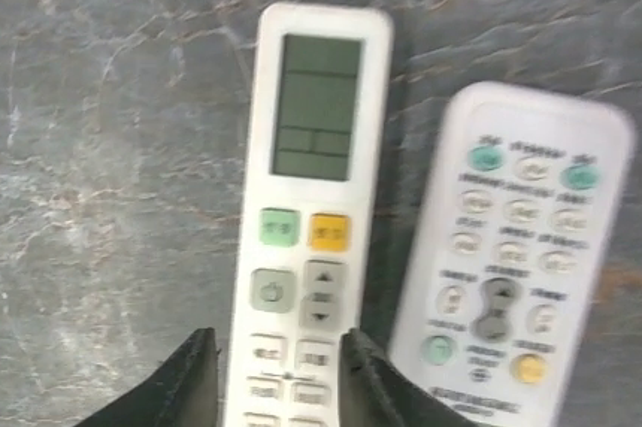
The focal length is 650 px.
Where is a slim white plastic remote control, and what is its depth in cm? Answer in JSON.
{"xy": [326, 45], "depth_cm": 17.0}
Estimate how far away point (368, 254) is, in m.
0.20
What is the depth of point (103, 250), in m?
0.20
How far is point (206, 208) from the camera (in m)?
0.20
